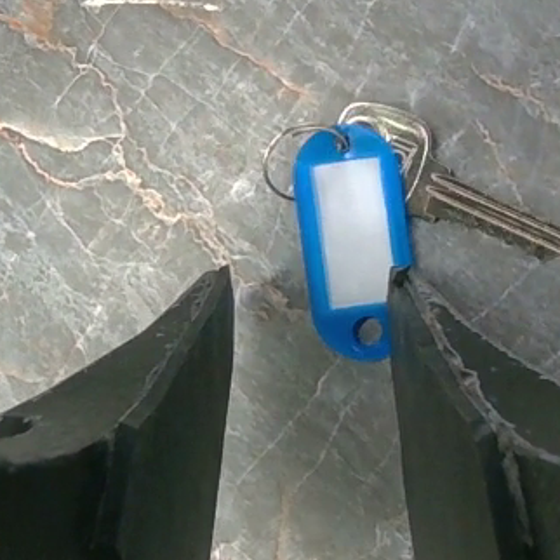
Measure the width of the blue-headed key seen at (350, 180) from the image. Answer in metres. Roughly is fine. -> Roughly 0.02 metres
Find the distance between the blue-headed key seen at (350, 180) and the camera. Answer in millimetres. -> Roughly 154 millimetres
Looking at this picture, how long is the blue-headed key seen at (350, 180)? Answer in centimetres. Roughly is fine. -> Roughly 5 centimetres
